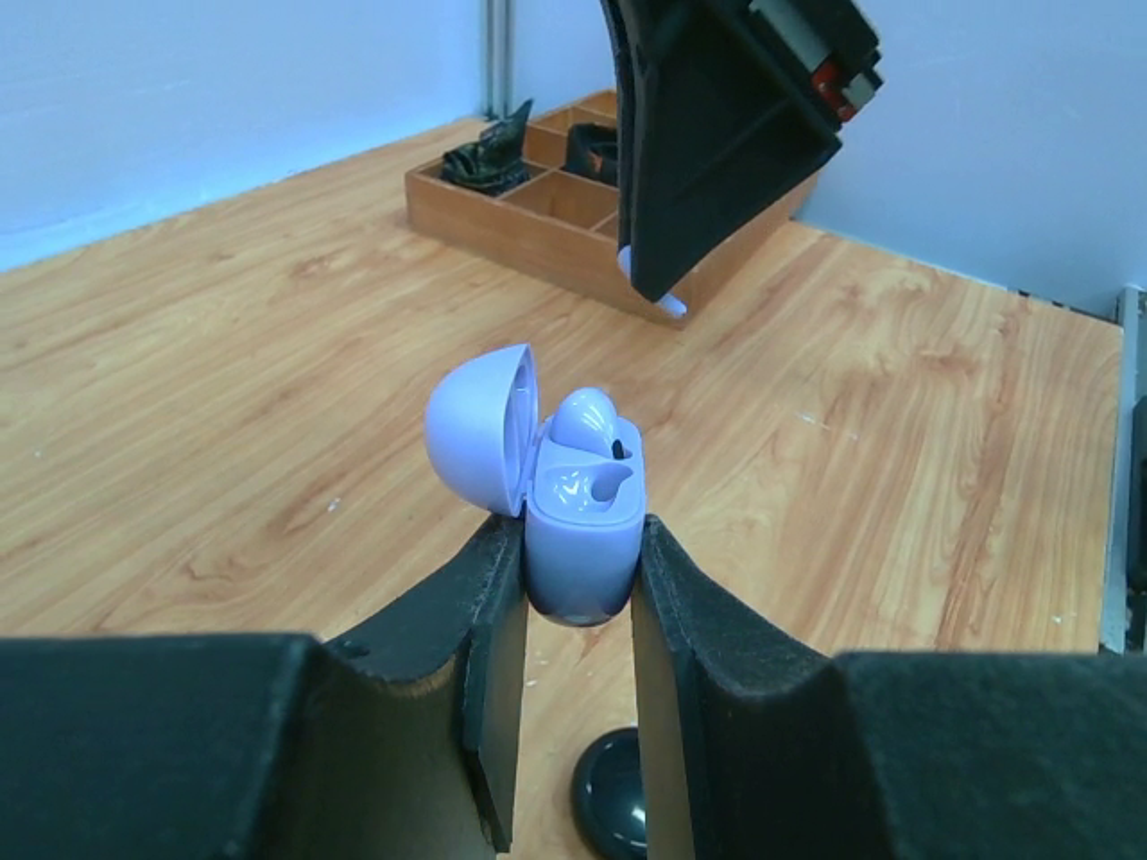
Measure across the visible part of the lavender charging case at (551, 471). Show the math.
Real size ~ 4.7 cm
Edge pixels: (470, 360), (632, 581)
Size in pixels = sqrt((632 - 470)**2 + (581 - 360)**2) = 274 px
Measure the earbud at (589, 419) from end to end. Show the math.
Real size ~ 1.1 cm
Edge pixels: (558, 411), (615, 426)
Size in pixels = sqrt((615 - 558)**2 + (426 - 411)**2) = 59 px
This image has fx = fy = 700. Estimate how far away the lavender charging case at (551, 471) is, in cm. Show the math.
Distance from the camera = focal length * real size / size in pixels = 700 * 4.7 / 274 = 12.0 cm
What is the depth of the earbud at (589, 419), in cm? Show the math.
Distance from the camera = focal length * real size / size in pixels = 700 * 1.1 / 59 = 13.1 cm
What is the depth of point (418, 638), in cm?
7.8
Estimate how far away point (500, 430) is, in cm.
11.0
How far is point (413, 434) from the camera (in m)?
0.405
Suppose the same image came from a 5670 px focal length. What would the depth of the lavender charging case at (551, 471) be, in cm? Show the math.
Distance from the camera = focal length * real size / size in pixels = 5670 * 4.7 / 274 = 97.3 cm
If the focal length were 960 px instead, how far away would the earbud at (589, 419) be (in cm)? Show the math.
Distance from the camera = focal length * real size / size in pixels = 960 * 1.1 / 59 = 17.9 cm
